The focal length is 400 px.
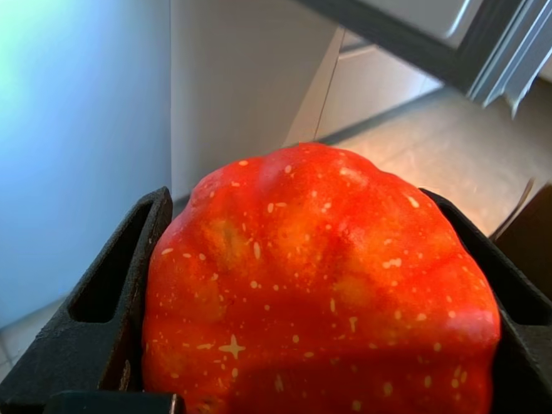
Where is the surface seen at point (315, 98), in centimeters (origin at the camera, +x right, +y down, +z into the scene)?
(12.3, -35.1, 131.7)

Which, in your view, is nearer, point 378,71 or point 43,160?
point 43,160

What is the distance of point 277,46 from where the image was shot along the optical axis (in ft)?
3.45

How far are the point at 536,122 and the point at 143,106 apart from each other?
2.04 meters

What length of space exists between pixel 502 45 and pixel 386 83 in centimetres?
134.5

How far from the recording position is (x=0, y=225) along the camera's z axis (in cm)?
72.0

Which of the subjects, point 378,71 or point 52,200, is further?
point 378,71

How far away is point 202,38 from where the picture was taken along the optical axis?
0.88 metres

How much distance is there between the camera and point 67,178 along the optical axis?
760 millimetres

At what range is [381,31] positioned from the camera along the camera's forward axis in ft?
1.20

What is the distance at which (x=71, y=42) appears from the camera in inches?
24.30

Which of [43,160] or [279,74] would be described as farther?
[279,74]

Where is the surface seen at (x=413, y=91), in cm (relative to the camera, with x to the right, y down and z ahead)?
(59.4, -50.1, 179.2)

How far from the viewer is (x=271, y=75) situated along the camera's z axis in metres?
1.10

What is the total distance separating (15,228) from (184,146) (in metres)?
0.44

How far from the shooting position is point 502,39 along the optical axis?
0.983 feet

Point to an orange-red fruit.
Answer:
(321, 300)

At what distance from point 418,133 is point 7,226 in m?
1.62
